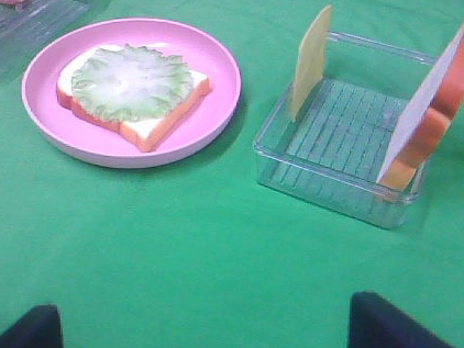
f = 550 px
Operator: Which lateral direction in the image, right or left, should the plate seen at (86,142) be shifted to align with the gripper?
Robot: right
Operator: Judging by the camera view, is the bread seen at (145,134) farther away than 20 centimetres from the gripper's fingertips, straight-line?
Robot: yes
